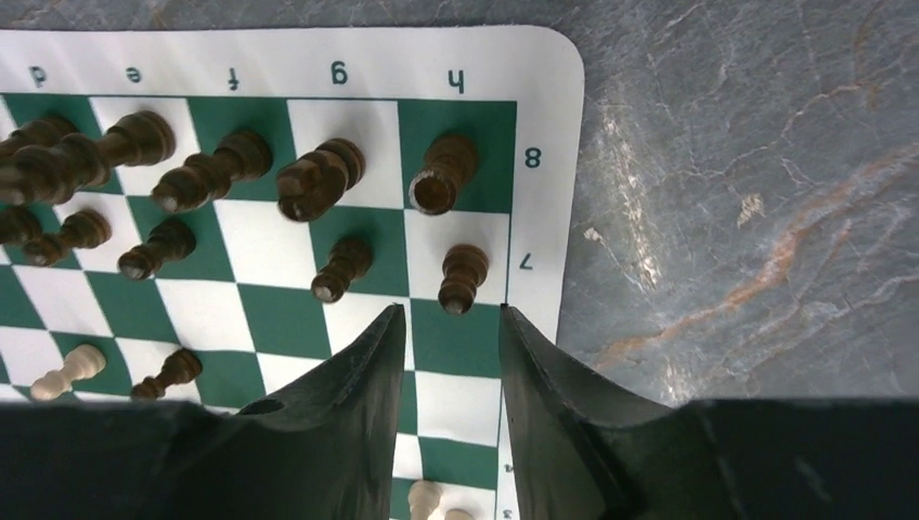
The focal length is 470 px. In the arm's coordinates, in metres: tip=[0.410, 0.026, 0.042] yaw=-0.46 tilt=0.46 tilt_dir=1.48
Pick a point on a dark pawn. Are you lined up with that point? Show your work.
Dark pawn: at (170, 244)
Where the gripper would land: (451, 315)
Offset right in the image: about -0.109 m
Offset up in the image: about 0.011 m
Image right, in the arm's axes = (cos(yaw), sin(yaw)) = (cos(-0.46), sin(-0.46)) = (0.896, -0.444)
Image up, in the arm's axes = (-sin(yaw), cos(yaw)) = (0.444, 0.896)
Move = offset right * image right + offset up * image up = -0.109 * (0.896, -0.444) + 0.011 * (0.444, 0.896) = (-0.093, 0.058) m
Goal = tip + move = (0.410, 0.026) + (-0.093, 0.058) = (0.317, 0.084) m
Distance to move = sqrt((-0.093)^2 + 0.058^2) = 0.110 m
Lined up (within 0.02 m)? 0.110 >= 0.02, so no
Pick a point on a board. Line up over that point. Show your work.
Board: at (380, 87)
Where the gripper would land: (451, 315)
Offset right in the image: about -0.025 m
Offset up in the image: about 0.067 m
Image right, in the arm's axes = (cos(yaw), sin(yaw)) = (cos(-0.46), sin(-0.46)) = (0.896, -0.444)
Image up, in the arm's axes = (-sin(yaw), cos(yaw)) = (0.444, 0.896)
Move = offset right * image right + offset up * image up = -0.025 * (0.896, -0.444) + 0.067 * (0.444, 0.896) = (0.007, 0.071) m
Goal = tip + move = (0.410, 0.026) + (0.007, 0.071) = (0.417, 0.097) m
Distance to move = sqrt(0.007^2 + 0.071^2) = 0.071 m
Lined up to begin with (within 0.02 m)? 0.071 >= 0.02, so no
